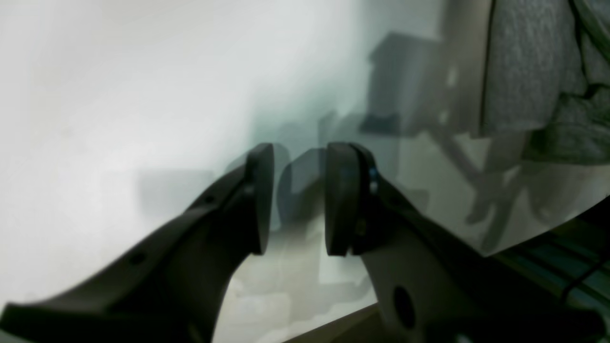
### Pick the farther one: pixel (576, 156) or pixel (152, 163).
pixel (576, 156)

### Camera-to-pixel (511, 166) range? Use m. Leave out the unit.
0.159

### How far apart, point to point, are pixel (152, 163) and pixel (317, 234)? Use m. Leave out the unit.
0.086

